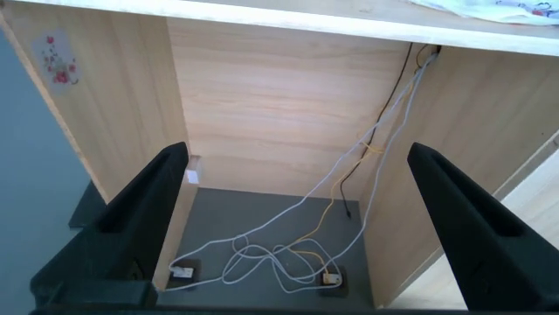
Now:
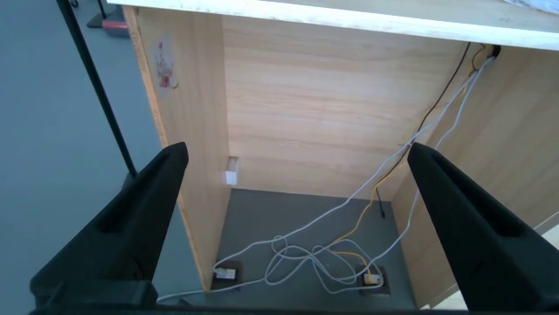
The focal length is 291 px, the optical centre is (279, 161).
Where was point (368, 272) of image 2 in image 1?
[325, 271]
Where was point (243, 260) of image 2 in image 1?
[201, 259]
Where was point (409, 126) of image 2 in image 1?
[364, 124]
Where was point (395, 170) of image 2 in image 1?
[357, 168]
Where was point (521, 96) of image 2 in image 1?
[455, 93]
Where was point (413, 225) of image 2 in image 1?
[373, 224]
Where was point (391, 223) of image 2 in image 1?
[357, 223]
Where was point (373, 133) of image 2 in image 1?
[330, 132]
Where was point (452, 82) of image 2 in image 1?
[400, 80]
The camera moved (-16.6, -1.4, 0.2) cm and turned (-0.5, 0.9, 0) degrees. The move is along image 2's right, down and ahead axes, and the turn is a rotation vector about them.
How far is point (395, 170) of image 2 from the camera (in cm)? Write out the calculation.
In image 1: (357, 168)
Lens distortion: small
Corrected for the turn = (357, 168) rotated by (0.5, -0.9, 0) degrees = (352, 165)
Disparity in x = 352 - 395 = -43 px
Pixels from centre = 352 - 279 = 73 px
Depth = (focal length * move right - pixels from centre * move ahead) / disparity = (291 * (-16.6) - 73 * 0.2) / (-43) = (-4830.6 - 14.6) / (-43) = -4845.2 / (-43) = 112.7 cm
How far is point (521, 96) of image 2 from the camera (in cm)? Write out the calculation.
In image 1: (455, 93)
Lens distortion: small
Corrected for the turn = (455, 93) rotated by (0.5, -0.9, 0) degrees = (449, 91)
Disparity in x = 449 - 521 = -72 px
Pixels from centre = 449 - 279 = 170 px
Depth = (focal length * move right - pixels from centre * move ahead) / disparity = (291 * (-16.6) - 170 * 0.2) / (-72) = (-4830.6 - 34) / (-72) = -4864.6 / (-72) = 67.6 cm
